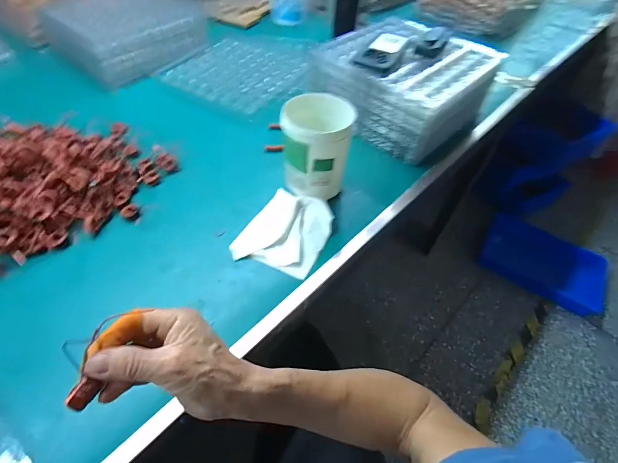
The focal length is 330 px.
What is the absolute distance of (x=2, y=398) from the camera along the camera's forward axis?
337 mm

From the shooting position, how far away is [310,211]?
0.51 meters

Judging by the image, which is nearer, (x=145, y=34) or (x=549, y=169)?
(x=145, y=34)

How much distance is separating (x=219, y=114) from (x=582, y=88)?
133.3 centimetres

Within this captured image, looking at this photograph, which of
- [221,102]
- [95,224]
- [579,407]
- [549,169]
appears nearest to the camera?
[95,224]

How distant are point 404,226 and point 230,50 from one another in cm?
85.2

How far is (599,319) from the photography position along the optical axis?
1.19 metres

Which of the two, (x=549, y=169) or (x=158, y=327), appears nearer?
(x=158, y=327)

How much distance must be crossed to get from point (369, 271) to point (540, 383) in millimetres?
654

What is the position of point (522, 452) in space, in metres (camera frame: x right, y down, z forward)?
(0.159, 0.165, 0.243)

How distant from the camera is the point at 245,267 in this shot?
46.5 centimetres

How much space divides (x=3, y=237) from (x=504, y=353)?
1.35 m

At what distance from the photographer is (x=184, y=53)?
78.7 centimetres

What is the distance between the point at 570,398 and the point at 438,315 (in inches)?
18.06

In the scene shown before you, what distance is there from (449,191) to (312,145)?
90.6cm

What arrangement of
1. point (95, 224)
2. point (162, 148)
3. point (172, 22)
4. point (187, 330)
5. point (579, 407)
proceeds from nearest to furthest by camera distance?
point (187, 330)
point (95, 224)
point (162, 148)
point (172, 22)
point (579, 407)

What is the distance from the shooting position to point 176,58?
77.1cm

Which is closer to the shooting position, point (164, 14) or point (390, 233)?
point (164, 14)

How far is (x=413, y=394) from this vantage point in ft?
1.15

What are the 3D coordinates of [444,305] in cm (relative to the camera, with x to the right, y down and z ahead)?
(50.0, 27.2, 120.2)

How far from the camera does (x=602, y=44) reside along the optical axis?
45.90 inches

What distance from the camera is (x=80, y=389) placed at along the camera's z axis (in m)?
0.23

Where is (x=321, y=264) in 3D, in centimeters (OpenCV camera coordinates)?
(1.8, 4.8, 47.0)
